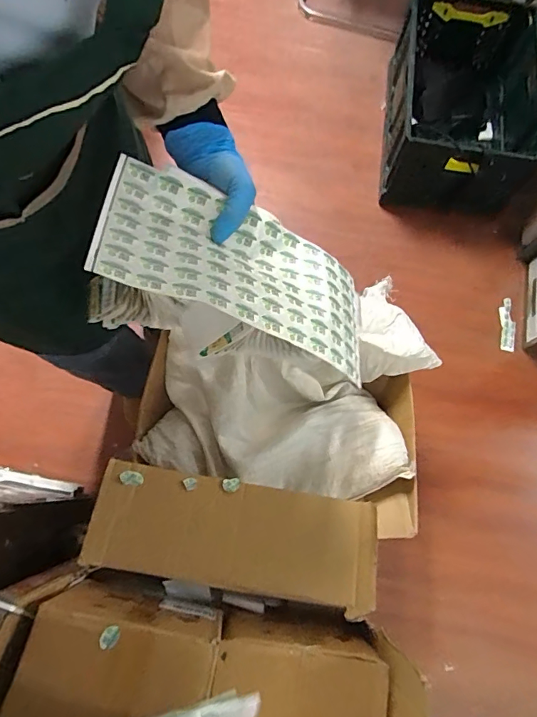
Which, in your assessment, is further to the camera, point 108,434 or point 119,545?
point 108,434

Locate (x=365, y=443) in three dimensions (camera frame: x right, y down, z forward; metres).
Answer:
(0.187, 0.164, 0.877)

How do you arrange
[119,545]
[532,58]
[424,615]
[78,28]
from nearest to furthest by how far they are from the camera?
[78,28] < [119,545] < [424,615] < [532,58]

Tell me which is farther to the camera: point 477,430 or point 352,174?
point 352,174

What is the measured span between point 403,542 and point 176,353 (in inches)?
31.71

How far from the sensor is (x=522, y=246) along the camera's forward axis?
1.350 m

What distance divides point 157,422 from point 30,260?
1.442ft

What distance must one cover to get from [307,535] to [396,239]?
106.6 centimetres

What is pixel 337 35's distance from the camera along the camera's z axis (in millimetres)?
1628

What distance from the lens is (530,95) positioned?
127.4 centimetres

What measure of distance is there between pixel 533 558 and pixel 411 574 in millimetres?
307

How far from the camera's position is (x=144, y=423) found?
88.8 cm

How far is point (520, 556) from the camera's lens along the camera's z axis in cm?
114.4

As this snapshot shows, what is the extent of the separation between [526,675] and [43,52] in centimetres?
145.3

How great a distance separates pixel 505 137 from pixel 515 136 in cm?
5.8

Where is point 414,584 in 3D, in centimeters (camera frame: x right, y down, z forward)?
(37.8, 58.0, 117.7)

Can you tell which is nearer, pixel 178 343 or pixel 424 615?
pixel 178 343

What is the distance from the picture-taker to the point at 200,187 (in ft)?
1.410

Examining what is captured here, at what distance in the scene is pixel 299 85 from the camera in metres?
1.658

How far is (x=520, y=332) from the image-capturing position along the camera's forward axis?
1349 millimetres

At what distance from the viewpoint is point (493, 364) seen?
1.304 meters

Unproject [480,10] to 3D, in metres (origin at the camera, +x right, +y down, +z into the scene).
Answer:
(0.636, -1.045, 1.308)

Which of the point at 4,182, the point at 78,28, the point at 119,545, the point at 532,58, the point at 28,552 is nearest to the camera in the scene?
the point at 78,28
